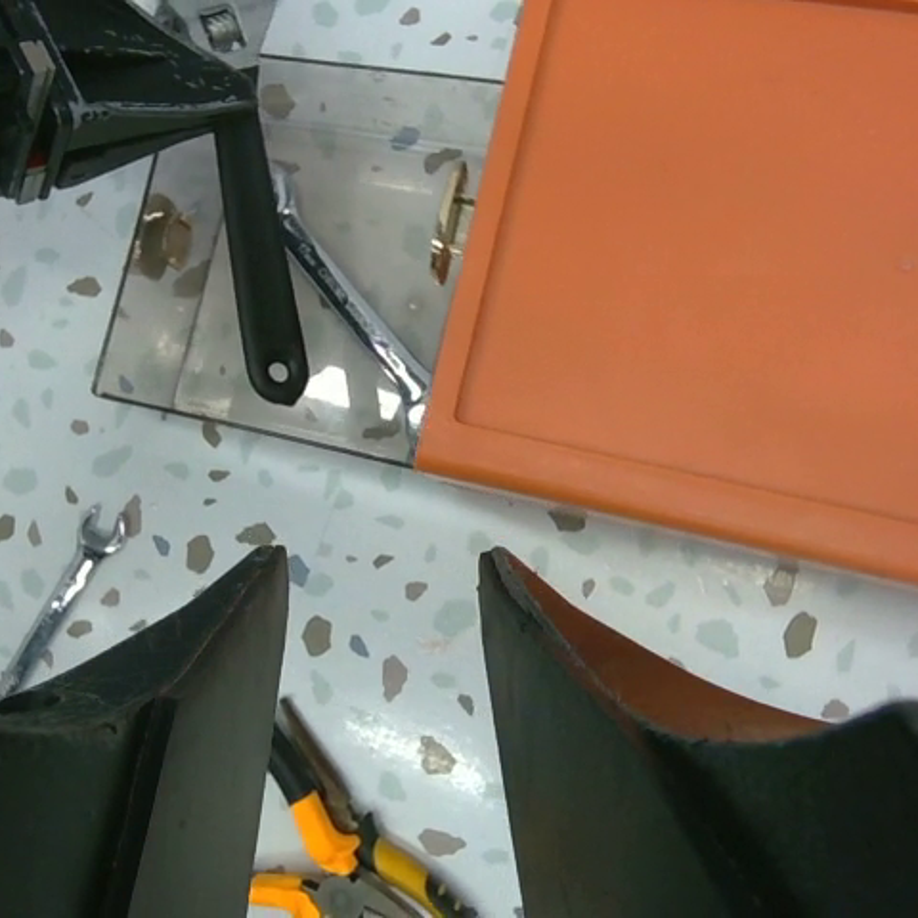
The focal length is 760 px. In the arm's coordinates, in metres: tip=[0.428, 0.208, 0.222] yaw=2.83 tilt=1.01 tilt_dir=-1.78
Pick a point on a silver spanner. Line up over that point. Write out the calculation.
Silver spanner: at (96, 544)
Going straight down, the gripper lands at: (454, 566)
Error right in the image ≈ -0.181 m
Error up in the image ≈ 0.010 m
Image right, in the arm's axes = (cos(yaw), sin(yaw)) = (cos(2.83), sin(2.83)) = (-0.952, 0.307)
Image up, in the arm's axes = (-sin(yaw), cos(yaw)) = (-0.307, -0.952)
Move = error right * image right + error up * image up = -0.181 * (-0.952, 0.307) + 0.010 * (-0.307, -0.952) = (0.169, -0.065) m
Goal = tip + move = (0.428, 0.208) + (0.169, -0.065) = (0.597, 0.143) m
Length of the move = sqrt(0.169^2 + (-0.065)^2) = 0.181 m
Already lined up (within 0.02 m)? 0.181 >= 0.02, so no
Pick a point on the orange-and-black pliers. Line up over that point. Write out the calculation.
Orange-and-black pliers: at (343, 840)
Going straight down, the gripper lands at: (454, 566)
Error right in the image ≈ -0.049 m
Error up in the image ≈ -0.120 m
Image right, in the arm's axes = (cos(yaw), sin(yaw)) = (cos(2.83), sin(2.83)) = (-0.952, 0.307)
Image up, in the arm's axes = (-sin(yaw), cos(yaw)) = (-0.307, -0.952)
Move = error right * image right + error up * image up = -0.049 * (-0.952, 0.307) + (-0.120) * (-0.307, -0.952) = (0.083, 0.099) m
Goal = tip + move = (0.428, 0.208) + (0.083, 0.099) = (0.511, 0.307) m
Length of the move = sqrt(0.083^2 + 0.099^2) = 0.129 m
Already lined up (within 0.02 m)? 0.129 >= 0.02, so no
